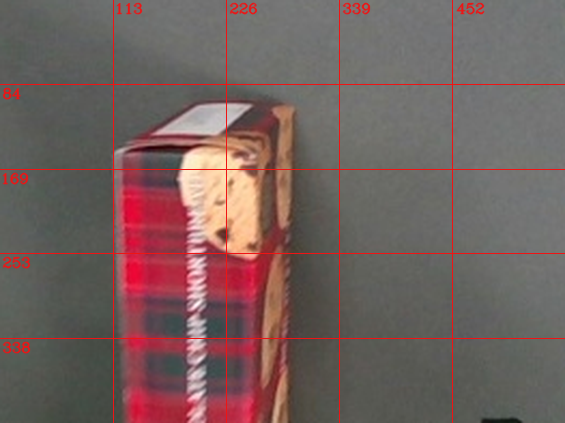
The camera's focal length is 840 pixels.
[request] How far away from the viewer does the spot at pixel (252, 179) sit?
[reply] 23.0 cm.
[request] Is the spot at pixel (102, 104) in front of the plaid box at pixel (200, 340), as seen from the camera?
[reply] No.
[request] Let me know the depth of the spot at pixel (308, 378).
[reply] 34.0 cm.
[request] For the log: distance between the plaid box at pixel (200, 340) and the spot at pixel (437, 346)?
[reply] 12.5 cm.
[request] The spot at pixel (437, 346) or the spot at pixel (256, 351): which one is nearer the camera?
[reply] The spot at pixel (256, 351).
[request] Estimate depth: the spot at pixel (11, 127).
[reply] 32.2 cm.
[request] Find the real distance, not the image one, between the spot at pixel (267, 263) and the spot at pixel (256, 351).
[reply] 2.9 cm.
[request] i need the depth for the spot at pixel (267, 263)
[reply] 26.2 cm.
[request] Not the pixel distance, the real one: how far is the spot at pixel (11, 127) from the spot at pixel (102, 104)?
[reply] 3.7 cm.
